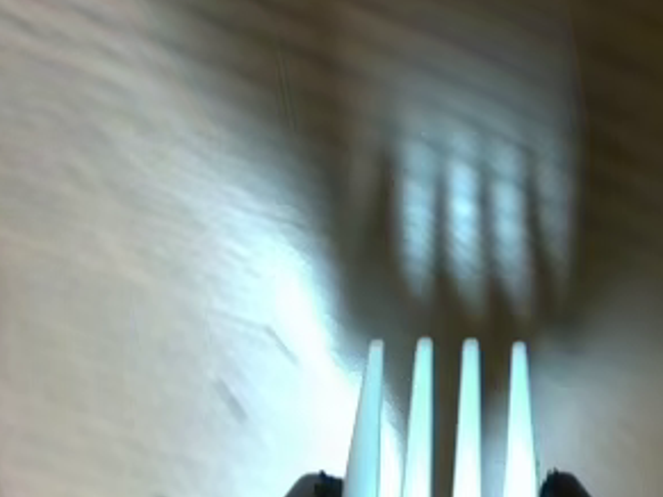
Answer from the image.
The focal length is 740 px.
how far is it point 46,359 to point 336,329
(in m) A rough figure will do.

It comes to 0.05 m.

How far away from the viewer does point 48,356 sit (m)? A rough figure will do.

The camera is 0.12 m from point 48,356.

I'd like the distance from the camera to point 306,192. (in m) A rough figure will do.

It's about 0.09 m away.

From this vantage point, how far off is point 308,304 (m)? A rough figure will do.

Looks like 0.10 m.

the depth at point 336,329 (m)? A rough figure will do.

Roughly 0.11 m from the viewpoint.

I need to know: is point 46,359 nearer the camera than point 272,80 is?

No

